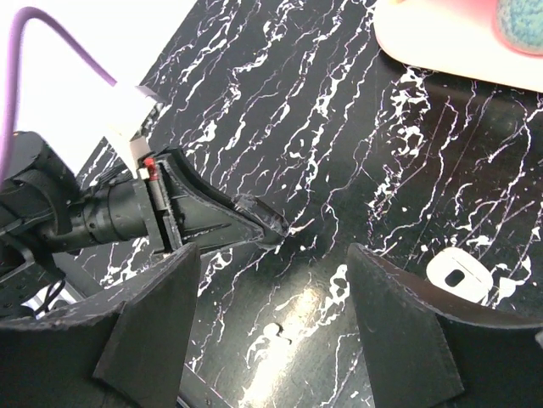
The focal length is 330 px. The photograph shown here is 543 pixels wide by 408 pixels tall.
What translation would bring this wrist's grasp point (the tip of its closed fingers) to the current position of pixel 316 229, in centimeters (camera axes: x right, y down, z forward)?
(5.2, 0.8, 25.9)

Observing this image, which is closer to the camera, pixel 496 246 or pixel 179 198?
pixel 179 198

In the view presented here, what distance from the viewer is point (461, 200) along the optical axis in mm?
357

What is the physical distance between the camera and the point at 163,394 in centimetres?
10.1

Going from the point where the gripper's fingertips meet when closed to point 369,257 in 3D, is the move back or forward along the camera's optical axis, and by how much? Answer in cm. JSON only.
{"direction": "back", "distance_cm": 3.0}

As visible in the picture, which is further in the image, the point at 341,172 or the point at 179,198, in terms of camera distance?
the point at 341,172

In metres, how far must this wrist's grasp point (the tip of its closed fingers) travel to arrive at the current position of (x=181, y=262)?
0.043

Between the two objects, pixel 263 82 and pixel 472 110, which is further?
pixel 263 82

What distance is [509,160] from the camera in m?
0.353

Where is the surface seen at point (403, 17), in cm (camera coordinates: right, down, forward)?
(17.1, -25.2, 43.7)

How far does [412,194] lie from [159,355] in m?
0.346

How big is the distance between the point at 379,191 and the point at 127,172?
0.909 feet

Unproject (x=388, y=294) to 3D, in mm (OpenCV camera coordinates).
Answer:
(32, 25, 95)

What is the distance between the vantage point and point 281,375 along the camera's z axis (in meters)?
0.363

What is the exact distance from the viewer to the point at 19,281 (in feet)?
0.946

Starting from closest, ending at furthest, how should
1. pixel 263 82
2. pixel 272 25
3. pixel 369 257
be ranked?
1. pixel 369 257
2. pixel 263 82
3. pixel 272 25

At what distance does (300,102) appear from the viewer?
48.8 cm

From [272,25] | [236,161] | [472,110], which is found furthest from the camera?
[272,25]

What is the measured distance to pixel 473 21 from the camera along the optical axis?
39.6 cm

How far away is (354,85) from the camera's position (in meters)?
0.464

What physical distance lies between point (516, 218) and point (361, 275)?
0.971 ft

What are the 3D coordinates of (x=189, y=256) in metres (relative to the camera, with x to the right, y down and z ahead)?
(-0.034, 0.019, 0.132)

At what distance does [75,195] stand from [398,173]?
346 millimetres

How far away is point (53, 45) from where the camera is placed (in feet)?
1.833

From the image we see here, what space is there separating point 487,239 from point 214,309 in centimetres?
32.1

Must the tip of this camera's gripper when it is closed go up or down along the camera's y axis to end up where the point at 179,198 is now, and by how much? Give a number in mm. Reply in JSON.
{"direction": "up", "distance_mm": 28}

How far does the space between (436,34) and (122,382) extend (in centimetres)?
48.3
